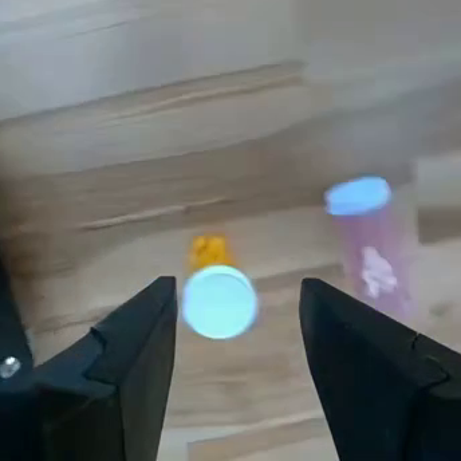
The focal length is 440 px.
Because of the pink white-capped bottle at pixel (369, 240), which side of the frame is the risky lane, right or left? right
Panning which way, left or right, would be sensible if you want the pink white-capped bottle at pixel (369, 240) centred in the shot? right
